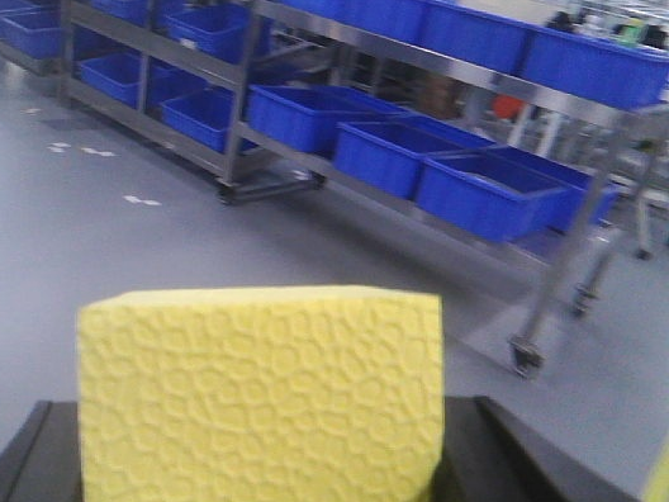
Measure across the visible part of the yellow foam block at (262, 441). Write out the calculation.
Real size ~ 5.3 cm
Edges: (80, 441), (441, 441)
Size in pixels = 441 - 80 = 361 px
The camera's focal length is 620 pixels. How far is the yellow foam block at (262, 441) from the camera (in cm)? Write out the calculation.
Depth = focal length * real size / size in pixels = 620 * 5.3 / 361 = 9.1 cm
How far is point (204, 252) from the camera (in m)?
2.409
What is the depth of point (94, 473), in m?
0.087
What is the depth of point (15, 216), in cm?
237.2
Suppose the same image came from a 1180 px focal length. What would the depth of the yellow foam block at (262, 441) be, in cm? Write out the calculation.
Depth = focal length * real size / size in pixels = 1180 * 5.3 / 361 = 17.3 cm
